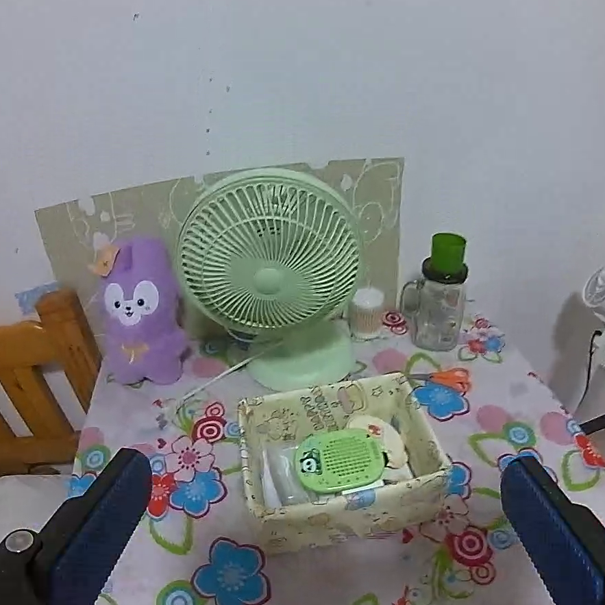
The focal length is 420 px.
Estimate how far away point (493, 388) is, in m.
0.60
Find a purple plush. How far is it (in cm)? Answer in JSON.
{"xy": [137, 312], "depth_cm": 57.8}
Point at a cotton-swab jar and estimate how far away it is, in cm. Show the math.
Location: (366, 313)
Opposite edges: (363, 340), (368, 286)
Size in pixels = √((368 − 363)² + (340 − 286)²) = 54 px
Actual size ≈ 9.2 cm
Distance = focal length × actual size ÷ size in pixels = 420 × 9.2 ÷ 54 = 71.6 cm
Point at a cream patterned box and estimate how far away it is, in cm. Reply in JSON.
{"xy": [353, 514], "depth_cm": 37.1}
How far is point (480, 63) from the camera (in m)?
0.55
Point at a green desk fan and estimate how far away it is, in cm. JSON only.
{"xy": [274, 278], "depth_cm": 45.0}
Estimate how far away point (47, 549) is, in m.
0.06
